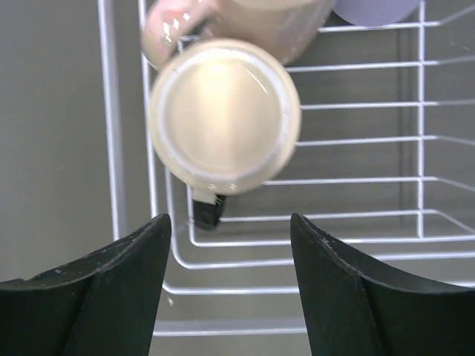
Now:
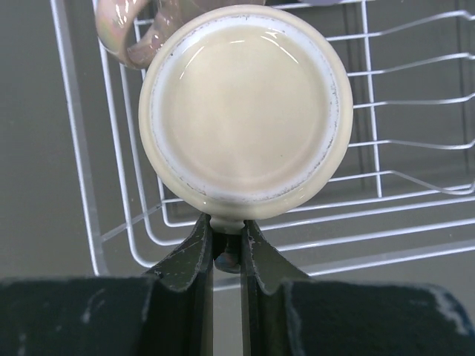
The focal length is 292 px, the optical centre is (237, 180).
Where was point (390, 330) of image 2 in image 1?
on the gripper
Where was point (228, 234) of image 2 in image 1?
moved
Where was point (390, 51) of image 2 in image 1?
[447, 81]
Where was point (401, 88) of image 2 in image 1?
[456, 122]
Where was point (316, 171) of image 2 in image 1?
moved
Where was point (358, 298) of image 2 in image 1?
on the gripper
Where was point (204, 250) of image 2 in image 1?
on the gripper
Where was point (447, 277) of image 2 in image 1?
out of view
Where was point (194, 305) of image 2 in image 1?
on the gripper
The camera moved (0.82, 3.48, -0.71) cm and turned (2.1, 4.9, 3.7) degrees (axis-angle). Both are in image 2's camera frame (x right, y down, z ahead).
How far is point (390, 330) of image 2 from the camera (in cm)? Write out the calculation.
Same point in image 1: it moves with the camera, so can't triangulate
Depth by eye ≈ 3.0 cm
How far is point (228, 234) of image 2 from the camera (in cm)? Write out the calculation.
Same point in image 1: it moved, so can't triangulate
Depth by eye ≈ 11.7 cm
